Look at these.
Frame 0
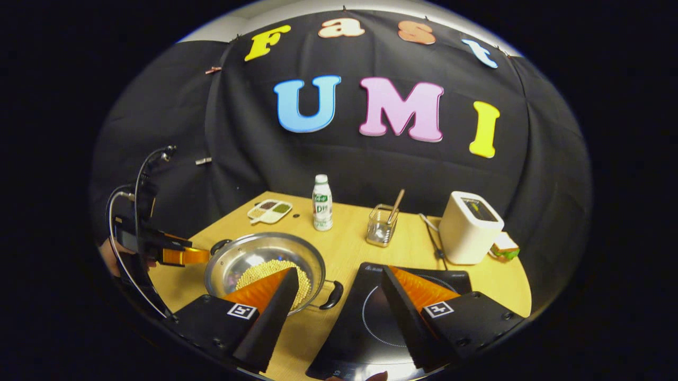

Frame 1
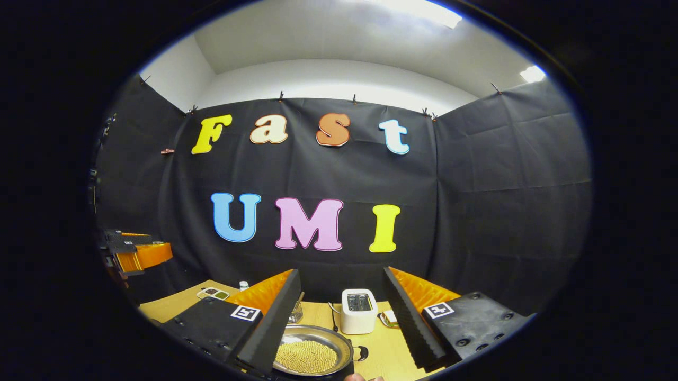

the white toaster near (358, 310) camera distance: 17.5 inches
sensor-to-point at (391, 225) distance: 36.5 inches
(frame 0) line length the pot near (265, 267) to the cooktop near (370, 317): 10.7 inches
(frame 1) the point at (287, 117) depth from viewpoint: 37.9 inches
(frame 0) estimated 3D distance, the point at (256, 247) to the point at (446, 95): 37.6 inches
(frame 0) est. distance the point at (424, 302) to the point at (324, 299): 11.9 inches
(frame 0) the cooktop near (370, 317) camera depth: 8.5 inches
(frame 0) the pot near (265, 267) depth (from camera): 13.7 inches
